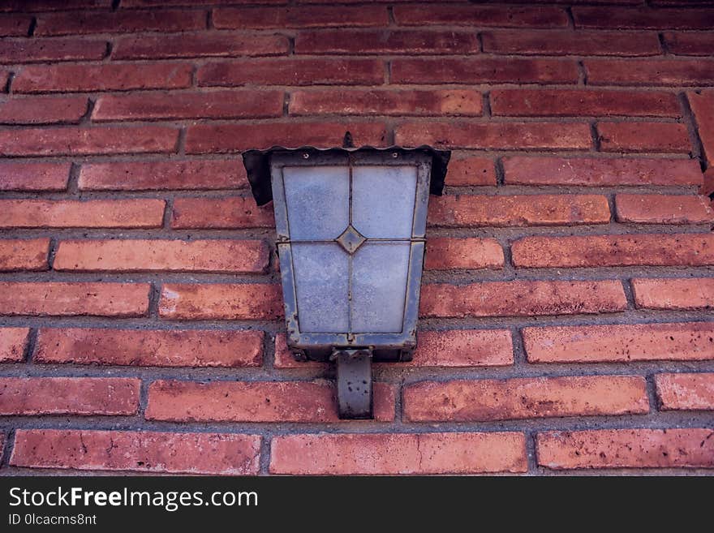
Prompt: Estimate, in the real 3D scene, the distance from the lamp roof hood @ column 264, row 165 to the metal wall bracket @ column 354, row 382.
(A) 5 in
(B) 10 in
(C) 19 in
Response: (B)

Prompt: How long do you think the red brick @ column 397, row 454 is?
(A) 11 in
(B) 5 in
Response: (A)

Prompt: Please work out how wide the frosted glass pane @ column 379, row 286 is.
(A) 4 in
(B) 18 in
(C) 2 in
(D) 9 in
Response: (C)

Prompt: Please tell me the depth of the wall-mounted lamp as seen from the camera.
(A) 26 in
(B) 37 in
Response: (B)

